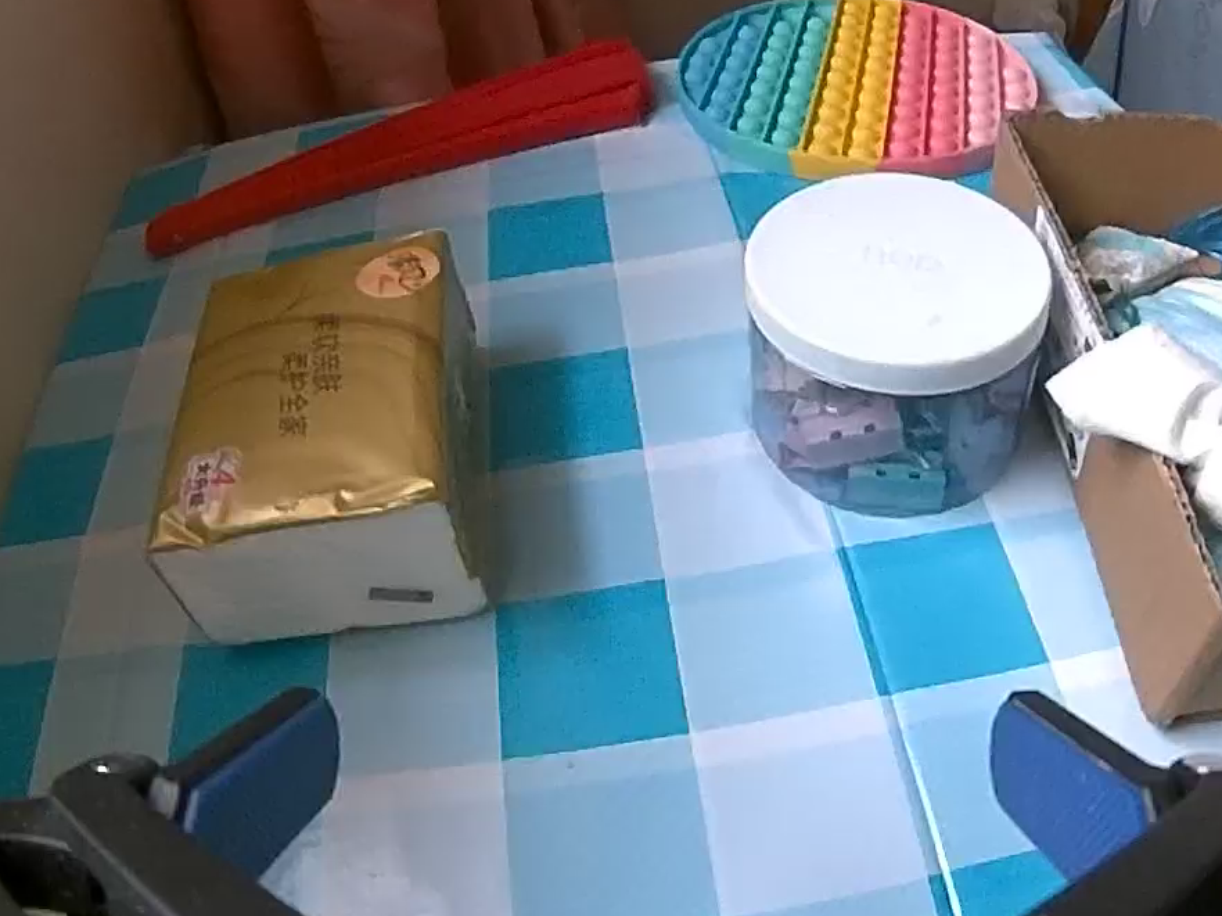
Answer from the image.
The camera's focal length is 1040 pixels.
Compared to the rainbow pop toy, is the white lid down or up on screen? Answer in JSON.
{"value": "down"}
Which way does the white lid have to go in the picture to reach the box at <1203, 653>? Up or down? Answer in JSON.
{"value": "down"}
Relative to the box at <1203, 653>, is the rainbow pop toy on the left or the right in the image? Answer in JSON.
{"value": "left"}
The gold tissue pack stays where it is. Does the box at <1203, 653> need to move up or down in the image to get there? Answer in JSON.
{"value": "up"}
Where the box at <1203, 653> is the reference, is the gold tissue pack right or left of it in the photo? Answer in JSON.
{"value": "left"}
